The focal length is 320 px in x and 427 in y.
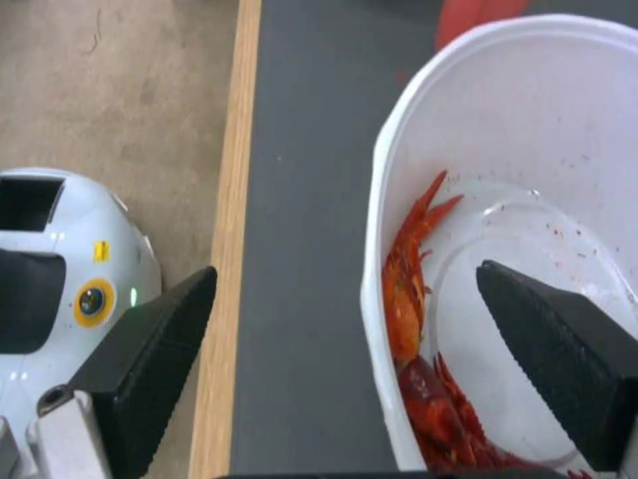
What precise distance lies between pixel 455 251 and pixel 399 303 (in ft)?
0.218

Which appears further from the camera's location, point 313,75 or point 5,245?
point 5,245

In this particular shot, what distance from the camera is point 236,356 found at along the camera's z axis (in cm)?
20.9

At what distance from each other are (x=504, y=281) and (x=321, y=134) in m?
0.183

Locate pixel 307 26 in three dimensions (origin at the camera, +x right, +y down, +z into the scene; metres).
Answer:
(-0.012, -0.150, 0.299)

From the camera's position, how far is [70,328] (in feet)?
2.274

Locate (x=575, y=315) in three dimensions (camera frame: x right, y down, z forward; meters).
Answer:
(0.069, 0.015, 0.086)

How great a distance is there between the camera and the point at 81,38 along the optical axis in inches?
49.19

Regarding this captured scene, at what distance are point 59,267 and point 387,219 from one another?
83.1 cm

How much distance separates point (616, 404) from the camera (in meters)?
0.072

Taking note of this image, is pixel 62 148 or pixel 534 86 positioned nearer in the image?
pixel 534 86

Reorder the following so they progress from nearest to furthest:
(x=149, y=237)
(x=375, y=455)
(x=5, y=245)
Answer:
(x=375, y=455)
(x=5, y=245)
(x=149, y=237)

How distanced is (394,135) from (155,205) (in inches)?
42.23

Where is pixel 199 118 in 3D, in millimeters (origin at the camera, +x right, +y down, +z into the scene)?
(-440, -336, 1165)

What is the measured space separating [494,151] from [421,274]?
0.090 m

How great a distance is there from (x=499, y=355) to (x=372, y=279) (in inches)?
5.39

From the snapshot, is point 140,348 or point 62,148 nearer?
point 140,348

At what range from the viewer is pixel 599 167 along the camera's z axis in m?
0.217

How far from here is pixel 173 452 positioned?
85.7 centimetres

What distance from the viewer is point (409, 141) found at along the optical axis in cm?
18.1

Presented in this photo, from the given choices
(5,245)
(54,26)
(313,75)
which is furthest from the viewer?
(54,26)

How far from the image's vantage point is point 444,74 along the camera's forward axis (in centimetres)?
17.7

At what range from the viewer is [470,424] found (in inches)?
7.27
